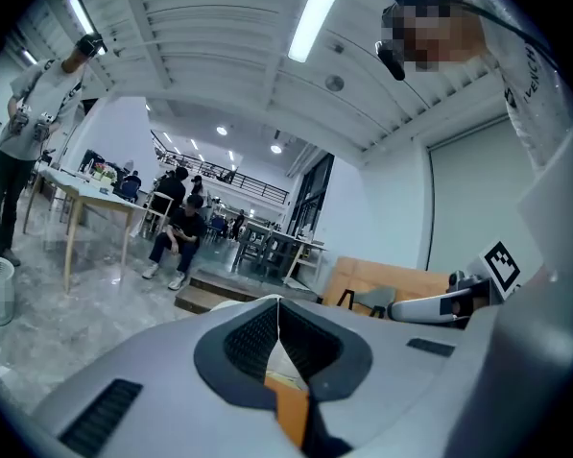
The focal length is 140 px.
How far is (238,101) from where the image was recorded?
171.5 cm

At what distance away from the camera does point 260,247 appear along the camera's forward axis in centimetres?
232.8

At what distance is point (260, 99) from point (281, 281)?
9.314 feet

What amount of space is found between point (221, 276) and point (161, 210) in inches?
53.11

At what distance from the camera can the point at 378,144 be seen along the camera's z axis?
1940 millimetres

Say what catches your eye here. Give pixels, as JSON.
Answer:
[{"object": "orange cushion", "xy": [292, 407]}]

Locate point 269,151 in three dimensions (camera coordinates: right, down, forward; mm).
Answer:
(-719, -3391, 5838)

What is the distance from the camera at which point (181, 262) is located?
1.347 meters

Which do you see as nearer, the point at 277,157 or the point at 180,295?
the point at 180,295

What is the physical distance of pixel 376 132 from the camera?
1.813 metres

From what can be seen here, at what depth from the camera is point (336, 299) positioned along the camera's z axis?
1.808 m

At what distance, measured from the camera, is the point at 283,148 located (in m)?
5.851

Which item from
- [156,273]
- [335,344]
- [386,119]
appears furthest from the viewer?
[386,119]

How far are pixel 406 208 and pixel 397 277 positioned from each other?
78.1 centimetres

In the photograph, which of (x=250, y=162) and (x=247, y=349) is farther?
(x=250, y=162)

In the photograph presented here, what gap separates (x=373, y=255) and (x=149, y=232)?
3.343 meters

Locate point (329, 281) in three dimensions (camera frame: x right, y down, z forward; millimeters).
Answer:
(653, 791, 2078)

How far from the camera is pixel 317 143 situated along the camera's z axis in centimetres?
219.3
